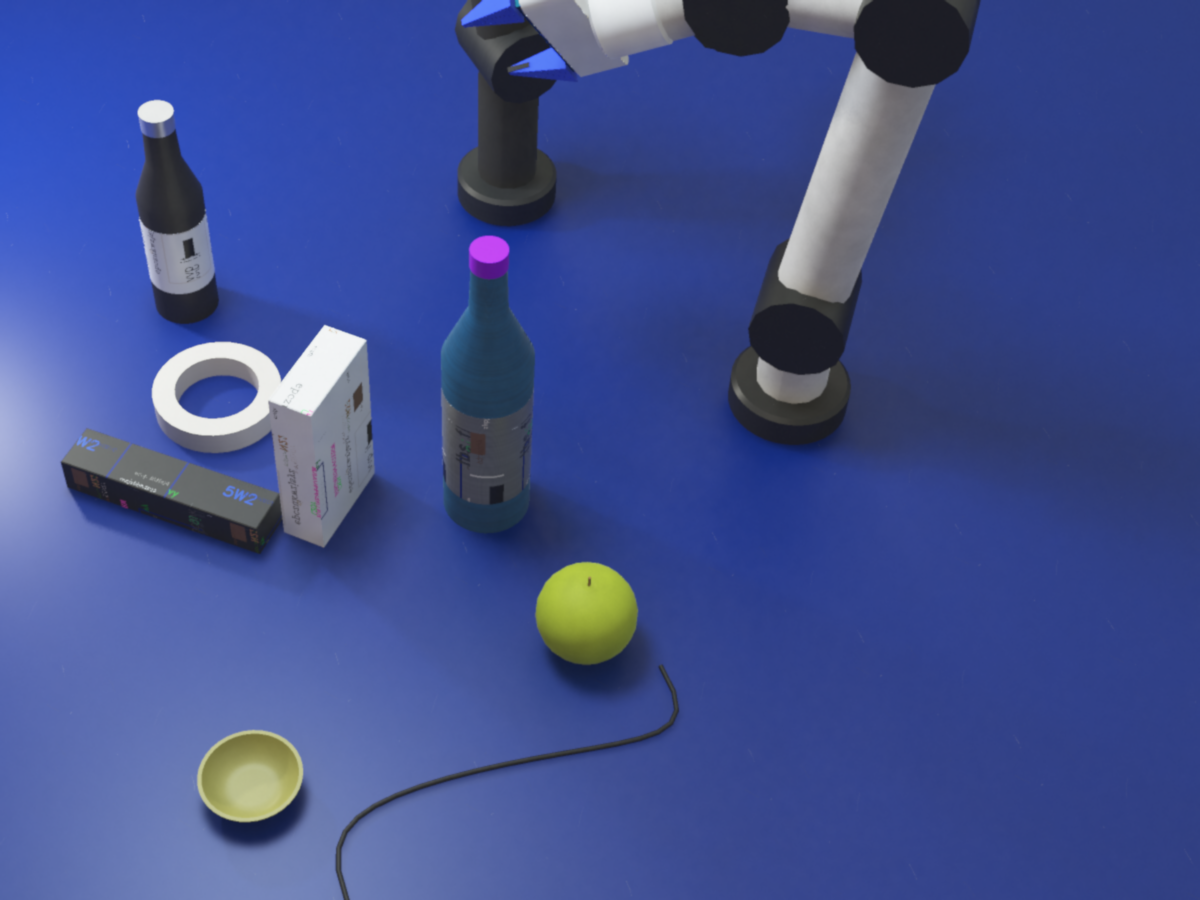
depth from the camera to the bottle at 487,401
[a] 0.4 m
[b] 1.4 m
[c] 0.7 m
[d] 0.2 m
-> [b]
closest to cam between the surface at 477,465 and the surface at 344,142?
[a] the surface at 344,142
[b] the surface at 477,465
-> [b]
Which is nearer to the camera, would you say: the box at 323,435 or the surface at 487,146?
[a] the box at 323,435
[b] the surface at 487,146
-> [a]
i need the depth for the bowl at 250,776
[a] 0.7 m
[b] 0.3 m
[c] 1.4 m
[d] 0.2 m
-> [c]
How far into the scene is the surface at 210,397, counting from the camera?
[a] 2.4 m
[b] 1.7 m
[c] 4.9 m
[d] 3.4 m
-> [b]
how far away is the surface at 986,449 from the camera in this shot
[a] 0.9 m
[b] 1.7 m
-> [b]
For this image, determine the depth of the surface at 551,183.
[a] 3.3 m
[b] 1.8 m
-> [b]
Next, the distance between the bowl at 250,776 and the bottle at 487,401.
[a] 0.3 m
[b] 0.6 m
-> [a]
